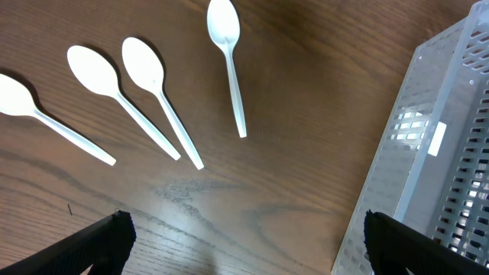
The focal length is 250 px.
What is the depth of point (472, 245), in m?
0.271
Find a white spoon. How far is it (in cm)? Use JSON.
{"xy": [141, 61], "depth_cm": 28.4}
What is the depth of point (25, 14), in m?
0.280
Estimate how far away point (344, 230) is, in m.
0.313
